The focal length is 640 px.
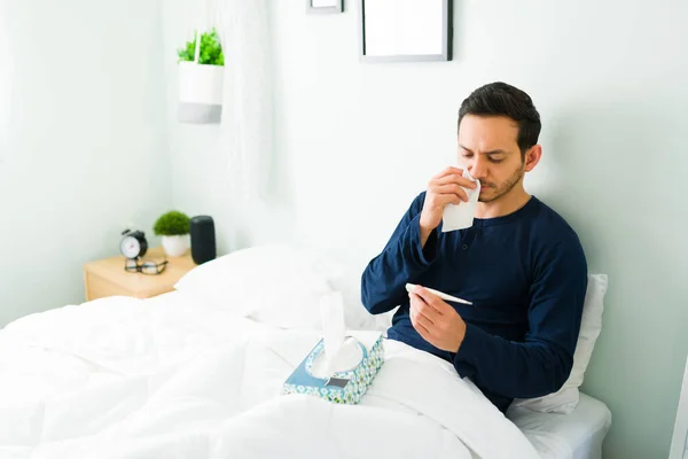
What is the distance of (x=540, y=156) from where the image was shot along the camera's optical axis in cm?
151

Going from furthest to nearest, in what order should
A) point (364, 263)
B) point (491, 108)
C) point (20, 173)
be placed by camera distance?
point (20, 173) > point (364, 263) > point (491, 108)

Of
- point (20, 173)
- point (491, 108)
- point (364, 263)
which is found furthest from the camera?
point (20, 173)

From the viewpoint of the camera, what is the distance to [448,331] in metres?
1.30

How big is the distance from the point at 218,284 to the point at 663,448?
132 cm

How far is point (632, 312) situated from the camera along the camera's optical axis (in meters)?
1.46

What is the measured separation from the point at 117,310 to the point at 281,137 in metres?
0.82

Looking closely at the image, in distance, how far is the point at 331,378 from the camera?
1.26 m

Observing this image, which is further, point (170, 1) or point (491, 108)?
point (170, 1)

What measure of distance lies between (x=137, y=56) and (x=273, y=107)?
2.70ft

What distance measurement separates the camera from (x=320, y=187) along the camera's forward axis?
2.18 metres

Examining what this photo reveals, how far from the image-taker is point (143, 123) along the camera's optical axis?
9.14ft

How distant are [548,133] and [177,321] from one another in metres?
1.14

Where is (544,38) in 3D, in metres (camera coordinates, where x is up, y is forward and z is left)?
(0.45, 1.50, -0.47)

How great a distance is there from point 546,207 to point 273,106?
1140 millimetres

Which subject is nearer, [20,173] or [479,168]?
[479,168]

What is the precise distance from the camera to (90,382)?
4.83 feet

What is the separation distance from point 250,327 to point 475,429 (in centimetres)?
82

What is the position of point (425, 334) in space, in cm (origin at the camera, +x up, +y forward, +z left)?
(-22, 133, -17)

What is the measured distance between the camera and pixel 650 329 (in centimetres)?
144

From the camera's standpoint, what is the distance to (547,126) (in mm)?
1539

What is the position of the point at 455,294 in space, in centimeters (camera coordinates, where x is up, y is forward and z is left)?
(-15, 152, -27)

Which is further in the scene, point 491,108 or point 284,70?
point 284,70
